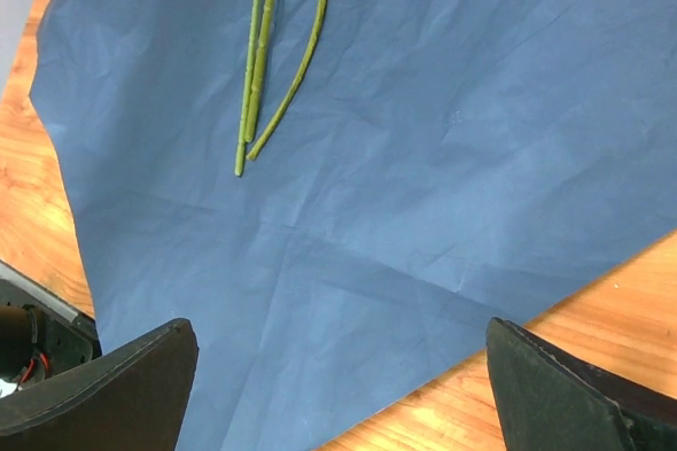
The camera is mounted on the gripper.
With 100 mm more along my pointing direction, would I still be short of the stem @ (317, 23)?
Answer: Yes.
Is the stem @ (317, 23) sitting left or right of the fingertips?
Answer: left
